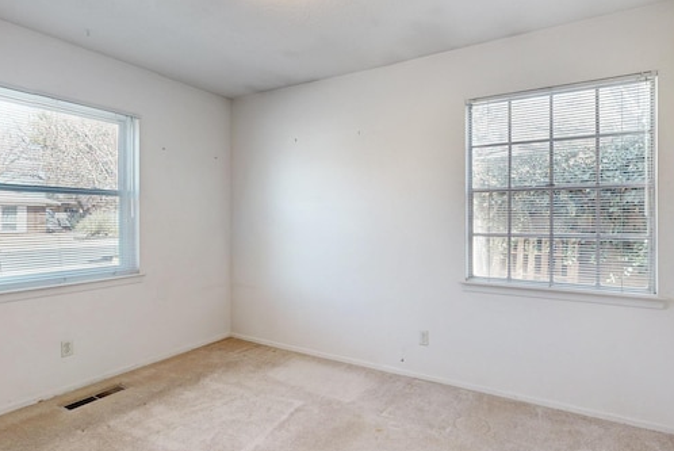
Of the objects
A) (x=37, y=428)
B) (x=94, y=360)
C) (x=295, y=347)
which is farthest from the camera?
(x=295, y=347)

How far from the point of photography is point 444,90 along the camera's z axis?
3137 mm

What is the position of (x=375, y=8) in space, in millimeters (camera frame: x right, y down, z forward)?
(235, -1329, 2467)

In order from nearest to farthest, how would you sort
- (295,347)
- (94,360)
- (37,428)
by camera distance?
(37,428)
(94,360)
(295,347)

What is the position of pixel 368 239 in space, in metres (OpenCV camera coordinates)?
(0.27, 0.11, 3.53)

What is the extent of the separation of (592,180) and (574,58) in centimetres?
81

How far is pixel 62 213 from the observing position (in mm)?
3002

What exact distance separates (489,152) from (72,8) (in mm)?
2924

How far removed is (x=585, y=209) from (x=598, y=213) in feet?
0.26

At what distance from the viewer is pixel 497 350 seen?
9.78 ft

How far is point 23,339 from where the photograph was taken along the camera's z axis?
275 cm

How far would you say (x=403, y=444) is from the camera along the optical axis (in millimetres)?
2334

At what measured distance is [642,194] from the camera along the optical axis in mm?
2537

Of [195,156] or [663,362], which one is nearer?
[663,362]

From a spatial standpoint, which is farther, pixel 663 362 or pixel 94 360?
pixel 94 360

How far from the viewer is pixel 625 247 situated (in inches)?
102

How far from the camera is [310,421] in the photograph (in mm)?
2579

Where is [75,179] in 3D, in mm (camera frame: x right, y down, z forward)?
(-2002, -354, 3064)

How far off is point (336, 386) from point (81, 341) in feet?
6.46

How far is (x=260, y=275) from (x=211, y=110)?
177cm

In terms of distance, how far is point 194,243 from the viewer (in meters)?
3.98

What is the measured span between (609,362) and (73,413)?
3.47m

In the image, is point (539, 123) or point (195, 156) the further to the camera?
point (195, 156)
